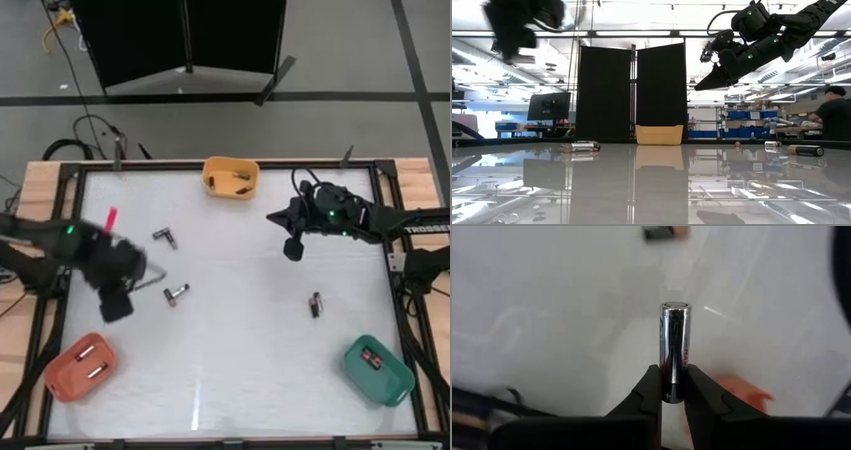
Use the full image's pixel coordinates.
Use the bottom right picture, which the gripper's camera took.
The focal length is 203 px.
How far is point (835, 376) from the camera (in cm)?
29.4
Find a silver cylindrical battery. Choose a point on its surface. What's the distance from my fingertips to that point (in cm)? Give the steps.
Where the fingertips would meet: at (671, 375), depth ≈ 11.0 cm
Silver cylindrical battery: at (675, 347), depth ≈ 8.7 cm
Ahead = object depth - fingertip depth = 8.7 - 11.0 = -2.3 cm
Right of the fingertips ≈ 0.0 cm
Down from the fingertips ≈ -1.6 cm
Total distance = √(ahead² + right² + down²) = √((-2.3)² + 0.0² + (-1.6)²) = 2.8 cm
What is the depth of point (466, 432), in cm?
25.0
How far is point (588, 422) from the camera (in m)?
0.035
